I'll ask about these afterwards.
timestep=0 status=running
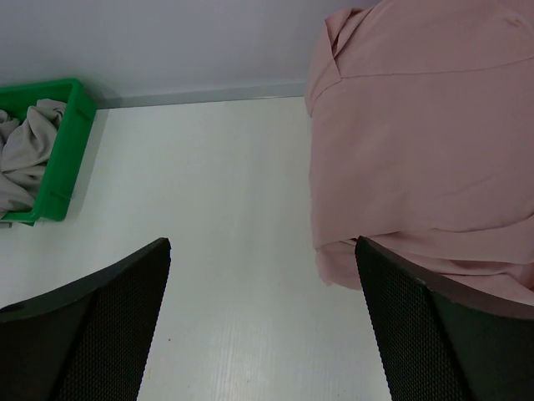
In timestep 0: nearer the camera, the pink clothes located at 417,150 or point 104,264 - The pink clothes located at 417,150.
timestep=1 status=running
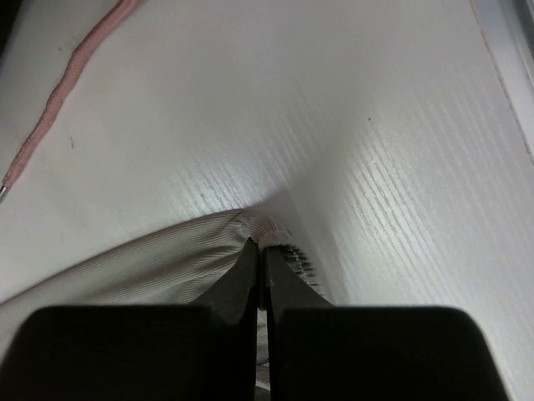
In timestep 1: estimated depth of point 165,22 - 13.8cm.
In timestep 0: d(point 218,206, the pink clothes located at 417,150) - 27.9cm.
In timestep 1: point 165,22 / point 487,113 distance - 13.8cm.
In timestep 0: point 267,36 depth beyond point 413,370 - 33.2cm.
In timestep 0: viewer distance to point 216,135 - 50.1cm.
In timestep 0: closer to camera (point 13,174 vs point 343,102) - Point 343,102.
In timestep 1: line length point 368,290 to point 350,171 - 6.3cm.
